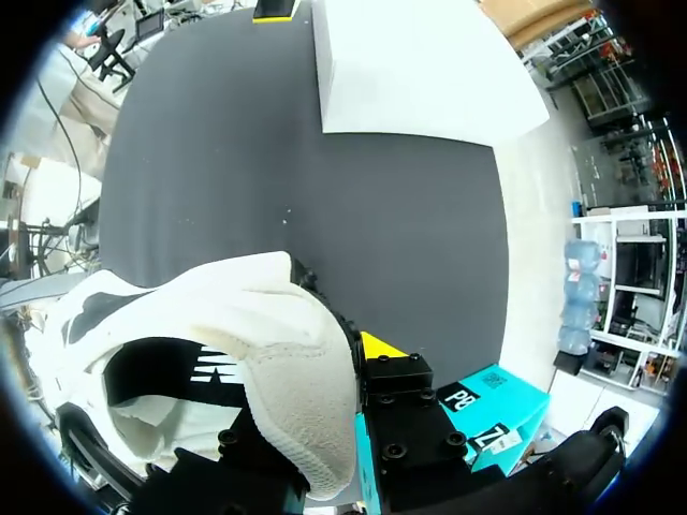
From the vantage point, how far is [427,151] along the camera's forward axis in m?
0.296

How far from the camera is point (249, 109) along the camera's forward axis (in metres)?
0.252

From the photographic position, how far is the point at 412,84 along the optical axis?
0.165 m

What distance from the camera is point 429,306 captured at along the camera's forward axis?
0.302 metres

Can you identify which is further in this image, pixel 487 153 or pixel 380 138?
pixel 487 153

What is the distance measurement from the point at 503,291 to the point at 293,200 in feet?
1.227

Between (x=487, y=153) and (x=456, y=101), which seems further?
(x=487, y=153)

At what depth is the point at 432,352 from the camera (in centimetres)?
30.5

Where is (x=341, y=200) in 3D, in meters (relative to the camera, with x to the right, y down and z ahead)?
(-0.004, -0.066, 0.277)

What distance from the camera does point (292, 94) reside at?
0.261 meters

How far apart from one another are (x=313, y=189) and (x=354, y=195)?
0.051m

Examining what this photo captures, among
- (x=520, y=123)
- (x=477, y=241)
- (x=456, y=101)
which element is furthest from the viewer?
(x=477, y=241)

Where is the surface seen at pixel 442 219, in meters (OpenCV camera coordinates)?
(0.139, -0.048, 0.302)

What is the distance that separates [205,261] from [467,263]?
368 millimetres

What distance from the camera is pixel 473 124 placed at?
0.797 feet

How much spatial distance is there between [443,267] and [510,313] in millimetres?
196

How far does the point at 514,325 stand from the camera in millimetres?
338

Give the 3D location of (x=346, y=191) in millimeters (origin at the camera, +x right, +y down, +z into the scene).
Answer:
(1, -77, 277)

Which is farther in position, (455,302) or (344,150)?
(455,302)

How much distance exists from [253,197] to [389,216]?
0.172m

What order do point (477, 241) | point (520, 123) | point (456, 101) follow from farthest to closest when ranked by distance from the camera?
point (477, 241)
point (520, 123)
point (456, 101)

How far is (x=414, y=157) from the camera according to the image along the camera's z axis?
0.960 ft

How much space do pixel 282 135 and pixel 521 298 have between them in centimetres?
49.3
